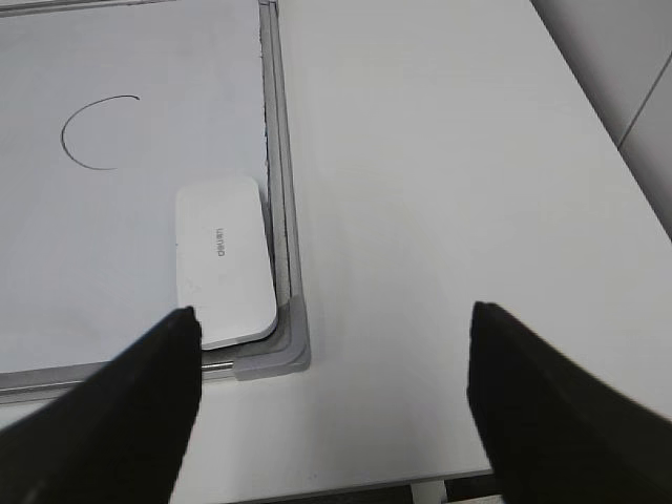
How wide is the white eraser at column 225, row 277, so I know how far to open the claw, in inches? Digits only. 2.2
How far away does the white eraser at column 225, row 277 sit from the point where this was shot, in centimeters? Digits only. 31.0
